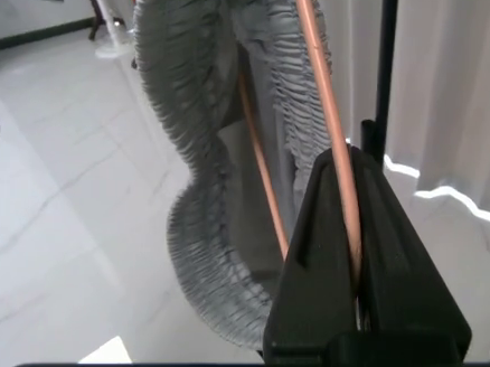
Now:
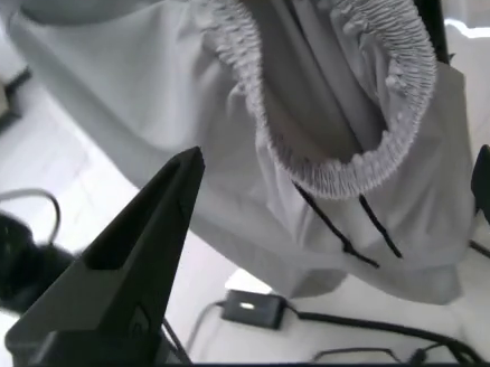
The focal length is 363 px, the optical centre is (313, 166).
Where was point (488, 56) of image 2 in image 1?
[405, 190]
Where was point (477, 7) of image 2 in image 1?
[402, 148]
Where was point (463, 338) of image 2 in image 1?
out of view
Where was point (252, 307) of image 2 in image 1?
out of view
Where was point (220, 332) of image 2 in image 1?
out of view
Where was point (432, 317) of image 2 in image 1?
out of view
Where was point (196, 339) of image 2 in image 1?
out of view
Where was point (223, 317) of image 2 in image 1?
out of view
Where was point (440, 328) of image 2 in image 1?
out of view
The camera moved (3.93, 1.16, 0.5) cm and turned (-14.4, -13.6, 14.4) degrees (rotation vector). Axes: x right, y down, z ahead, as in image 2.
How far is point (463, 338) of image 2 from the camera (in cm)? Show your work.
In image 1: out of view, so can't triangulate
Depth by eye ~ 89.7 cm
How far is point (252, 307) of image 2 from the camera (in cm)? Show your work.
In image 1: out of view, so can't triangulate
Depth by eye ~ 114.8 cm
